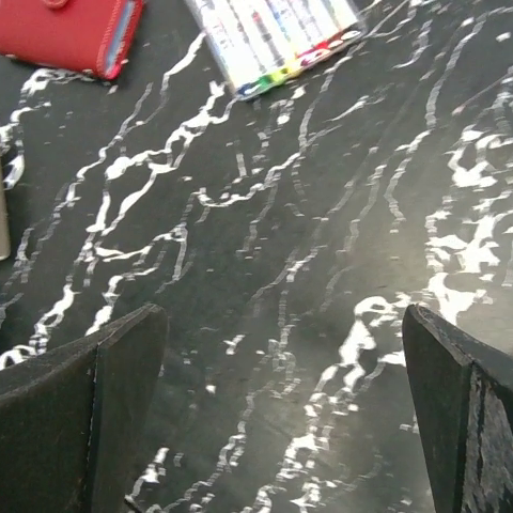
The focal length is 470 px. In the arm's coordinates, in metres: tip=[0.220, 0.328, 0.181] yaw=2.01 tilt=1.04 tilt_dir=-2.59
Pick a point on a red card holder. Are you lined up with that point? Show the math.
Red card holder: pixel (70, 34)
Spot straight below the gripper: (339, 324)
Gap right in the picture ≈ -0.195 m
Gap up in the picture ≈ 0.218 m
Picture right, in the arm's axes = (cos(yaw), sin(yaw)) = (cos(2.01), sin(2.01)) = (-0.425, 0.905)
Picture up, in the arm's axes = (-sin(yaw), cos(yaw)) = (-0.905, -0.425)
Move = gap right × picture right + gap up × picture up = -0.195 × (-0.425, 0.905) + 0.218 × (-0.905, -0.425) = (-0.114, -0.269) m
New position = tip + move = (0.220, 0.328) + (-0.114, -0.269) = (0.106, 0.059) m
Distance to move = √((-0.114)² + (-0.269)²) = 0.292 m
Lined up (within 0.02 m)? 0.292 ≥ 0.02, so no
